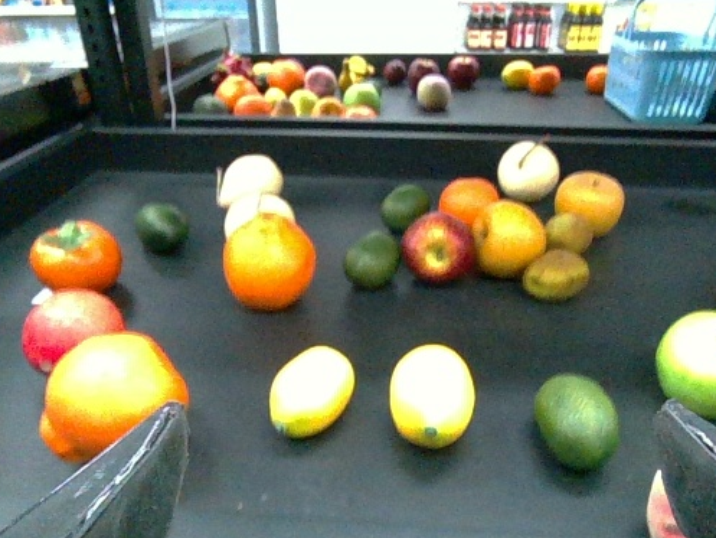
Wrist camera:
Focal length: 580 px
What is the distance between the camera and point <236, 371>? Measure in mm. Answer: It's about 533 mm away.
What is the distance between the camera and point <428, 305>? Measure in mm. Answer: It's about 636 mm away.
What is the distance between the camera and point <594, 313>? Measure in mm. Answer: It's about 613 mm away.
What is the distance between the camera and point <421, 222>? Measure in mm. Answer: It's about 679 mm away.
What is the distance between the camera and point <26, 472>? Measure in mm. Answer: It's about 422 mm away.
What is the distance between the camera and point <440, 423>? Measure in mm. Answer: It's about 415 mm away.
